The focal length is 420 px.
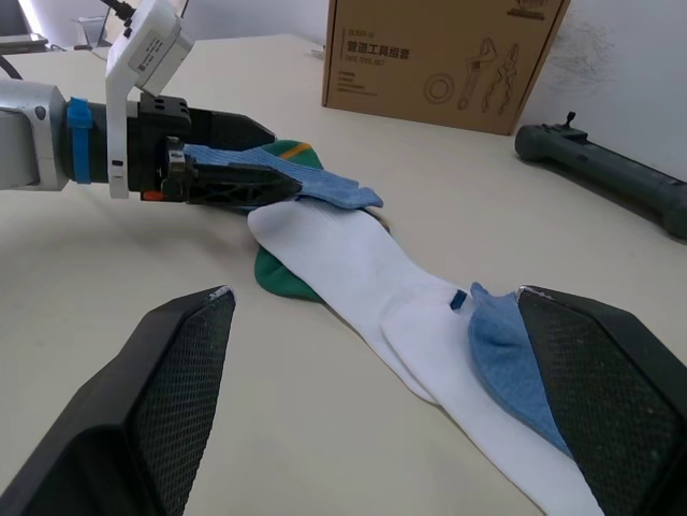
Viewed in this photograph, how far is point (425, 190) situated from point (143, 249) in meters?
0.254

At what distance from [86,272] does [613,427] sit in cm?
28.0

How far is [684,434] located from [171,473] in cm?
7.5

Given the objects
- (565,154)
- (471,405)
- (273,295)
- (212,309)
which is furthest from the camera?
(565,154)

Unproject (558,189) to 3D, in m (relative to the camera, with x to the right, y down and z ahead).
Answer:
(0.235, -0.073, 0.452)

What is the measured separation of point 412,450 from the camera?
0.197 m

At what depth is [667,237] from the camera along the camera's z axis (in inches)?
15.72

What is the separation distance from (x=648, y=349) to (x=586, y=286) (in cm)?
28.5

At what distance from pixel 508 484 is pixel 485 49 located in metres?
0.487

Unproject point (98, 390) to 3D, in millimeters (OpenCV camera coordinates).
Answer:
(-36, 19, 60)

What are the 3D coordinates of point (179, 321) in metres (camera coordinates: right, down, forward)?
(-0.029, 0.011, 0.074)

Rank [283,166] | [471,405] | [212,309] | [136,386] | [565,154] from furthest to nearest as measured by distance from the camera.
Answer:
[565,154]
[283,166]
[471,405]
[212,309]
[136,386]

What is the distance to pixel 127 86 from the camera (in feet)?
0.752

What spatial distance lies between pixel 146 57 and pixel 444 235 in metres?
0.245

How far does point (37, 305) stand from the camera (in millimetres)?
234

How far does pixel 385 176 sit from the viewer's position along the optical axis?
417 millimetres

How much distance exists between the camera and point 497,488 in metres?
0.187

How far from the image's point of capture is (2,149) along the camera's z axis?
0.220 meters

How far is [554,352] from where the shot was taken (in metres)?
0.086

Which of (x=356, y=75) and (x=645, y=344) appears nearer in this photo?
(x=645, y=344)

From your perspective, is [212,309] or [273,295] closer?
[212,309]

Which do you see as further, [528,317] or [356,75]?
[356,75]

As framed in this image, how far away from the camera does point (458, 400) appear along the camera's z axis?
209 millimetres
